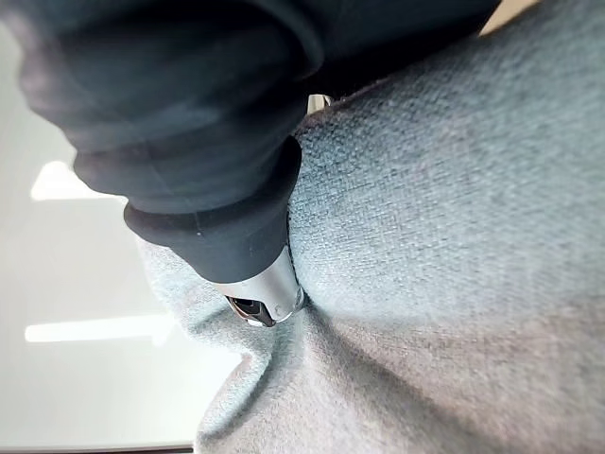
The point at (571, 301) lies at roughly 2.8 inches from the camera.
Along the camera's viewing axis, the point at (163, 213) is 2.5 inches out.
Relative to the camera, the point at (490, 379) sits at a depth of 3.2 inches.
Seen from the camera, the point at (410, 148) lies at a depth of 2.8 inches.
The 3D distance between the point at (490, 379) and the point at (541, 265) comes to 1.4 inches.
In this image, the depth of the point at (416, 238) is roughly 3.1 inches.
